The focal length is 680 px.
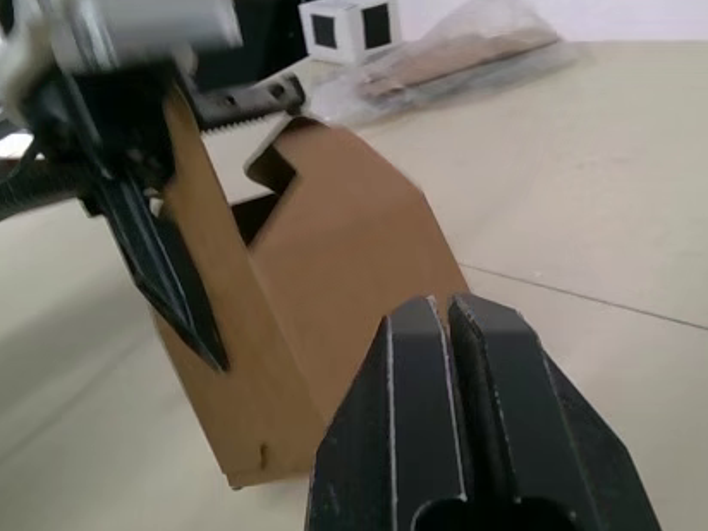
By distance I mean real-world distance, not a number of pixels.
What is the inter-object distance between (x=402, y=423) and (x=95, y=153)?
0.561 ft

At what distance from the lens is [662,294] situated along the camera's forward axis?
0.357m

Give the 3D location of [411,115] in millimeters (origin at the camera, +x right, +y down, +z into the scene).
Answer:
(57, -146, 666)

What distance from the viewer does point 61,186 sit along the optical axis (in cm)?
23.2

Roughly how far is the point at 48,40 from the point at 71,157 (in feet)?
0.158

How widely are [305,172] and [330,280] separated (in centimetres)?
5.0

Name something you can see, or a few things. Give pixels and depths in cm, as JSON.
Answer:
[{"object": "box", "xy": [332, 260], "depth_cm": 18.6}]

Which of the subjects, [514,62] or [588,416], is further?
[514,62]

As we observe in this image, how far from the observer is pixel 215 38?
17.5 cm

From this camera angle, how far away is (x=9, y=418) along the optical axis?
425 millimetres

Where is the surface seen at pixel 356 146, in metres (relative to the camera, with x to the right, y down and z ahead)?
(0.001, -0.040, 0.235)

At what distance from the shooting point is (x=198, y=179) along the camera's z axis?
0.653 feet

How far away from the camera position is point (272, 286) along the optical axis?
0.588 feet

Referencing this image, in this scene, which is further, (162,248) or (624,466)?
(162,248)

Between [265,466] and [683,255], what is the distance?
282mm

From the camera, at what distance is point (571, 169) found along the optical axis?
50.9 cm

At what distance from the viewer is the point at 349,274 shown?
0.186 metres

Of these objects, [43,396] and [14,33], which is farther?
[43,396]
